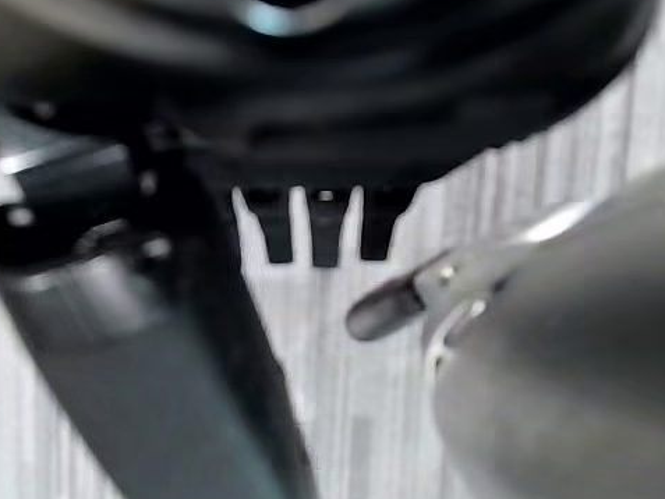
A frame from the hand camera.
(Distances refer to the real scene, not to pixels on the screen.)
The distance of the spot at pixel (413, 128) from the spot at pixel (378, 470) is about 65.1 cm.
Measured from the camera, the spot at pixel (413, 128) is 7.3 cm away.
Comparing the spot at pixel (466, 370) with the spot at pixel (378, 470), the object at greater depth is the spot at pixel (378, 470).
Seen from the camera, the spot at pixel (568, 307) lies at a depth of 12.4 cm.
The spot at pixel (248, 144) sits 6.5 cm from the camera.
